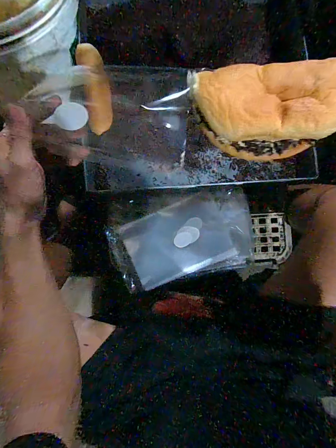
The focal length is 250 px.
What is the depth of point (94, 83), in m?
0.460
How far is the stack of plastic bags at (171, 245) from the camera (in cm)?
52.5
